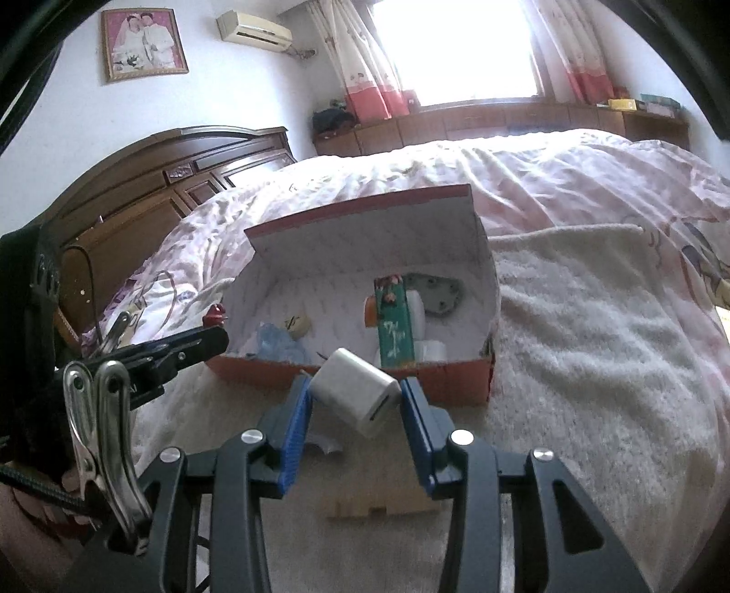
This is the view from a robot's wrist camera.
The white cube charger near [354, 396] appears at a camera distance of 10.3 centimetres.
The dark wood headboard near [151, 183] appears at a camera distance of 90.8 centimetres.
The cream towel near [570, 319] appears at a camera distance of 18.1 centimetres.
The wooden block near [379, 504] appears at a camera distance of 13.8 centimetres.
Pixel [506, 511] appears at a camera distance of 11.0 centimetres.
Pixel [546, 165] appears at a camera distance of 34.6 centimetres.
